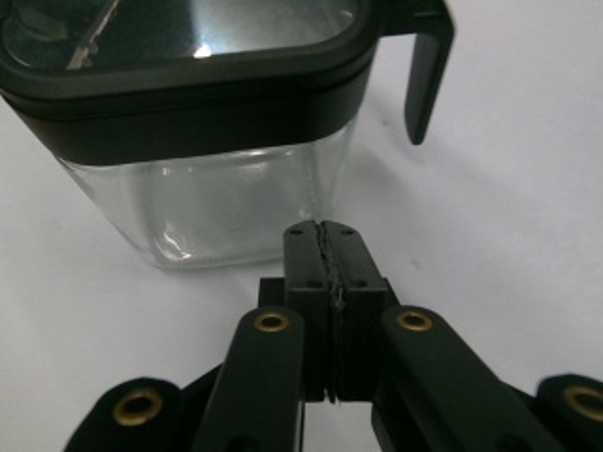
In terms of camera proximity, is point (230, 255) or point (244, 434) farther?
point (230, 255)

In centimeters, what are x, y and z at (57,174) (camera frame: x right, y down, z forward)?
(-9.8, -2.1, 15.9)

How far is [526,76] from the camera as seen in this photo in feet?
0.62

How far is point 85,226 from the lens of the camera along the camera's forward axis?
149 millimetres

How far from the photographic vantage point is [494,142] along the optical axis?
0.568 feet

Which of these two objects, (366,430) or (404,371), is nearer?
(404,371)

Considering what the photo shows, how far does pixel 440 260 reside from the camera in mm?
149

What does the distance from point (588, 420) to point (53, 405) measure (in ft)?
0.45

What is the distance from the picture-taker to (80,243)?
146 mm

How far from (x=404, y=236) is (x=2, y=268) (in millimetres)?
145

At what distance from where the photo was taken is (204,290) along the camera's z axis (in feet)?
0.46

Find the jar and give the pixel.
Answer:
(210,200)

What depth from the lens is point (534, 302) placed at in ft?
0.47

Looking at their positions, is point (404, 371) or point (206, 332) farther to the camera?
point (206, 332)

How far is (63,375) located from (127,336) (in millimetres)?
22

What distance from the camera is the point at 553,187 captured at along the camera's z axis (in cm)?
16.4

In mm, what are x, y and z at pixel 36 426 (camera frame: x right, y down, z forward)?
(-80, 61, 120)

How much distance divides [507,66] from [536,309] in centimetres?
11.5
